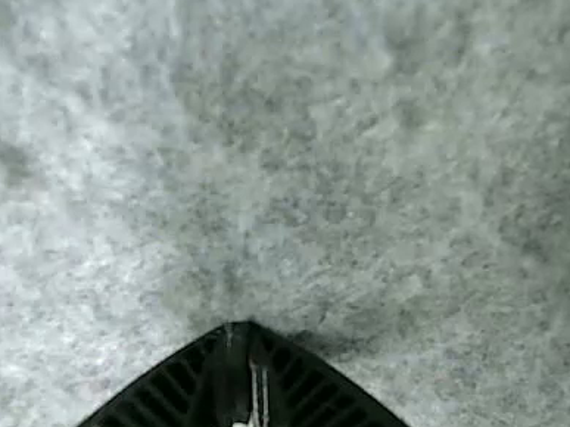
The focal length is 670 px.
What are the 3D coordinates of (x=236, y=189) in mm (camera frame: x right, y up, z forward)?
(-9, 4, 122)

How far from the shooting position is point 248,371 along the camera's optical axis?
0.125 metres

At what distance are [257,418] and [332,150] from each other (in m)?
0.053

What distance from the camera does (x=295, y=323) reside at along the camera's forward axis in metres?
0.139

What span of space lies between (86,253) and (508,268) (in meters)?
0.082

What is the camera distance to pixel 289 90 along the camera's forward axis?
11.3cm

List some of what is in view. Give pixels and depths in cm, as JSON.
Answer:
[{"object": "table", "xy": [441, 117], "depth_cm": 11.6}]

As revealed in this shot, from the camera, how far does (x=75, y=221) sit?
4.92 inches

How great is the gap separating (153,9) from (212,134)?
2.3 centimetres

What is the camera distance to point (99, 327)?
138mm

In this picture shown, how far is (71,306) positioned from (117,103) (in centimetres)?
4.6

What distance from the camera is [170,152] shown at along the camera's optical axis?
4.65 inches

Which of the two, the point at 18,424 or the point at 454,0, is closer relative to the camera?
the point at 454,0

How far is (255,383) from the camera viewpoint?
0.124 meters

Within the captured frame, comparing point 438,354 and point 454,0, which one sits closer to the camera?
point 454,0

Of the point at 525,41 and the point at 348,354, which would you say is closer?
the point at 525,41

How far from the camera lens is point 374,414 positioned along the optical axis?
100 millimetres

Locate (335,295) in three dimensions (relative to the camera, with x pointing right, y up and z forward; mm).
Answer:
(10, -17, 135)
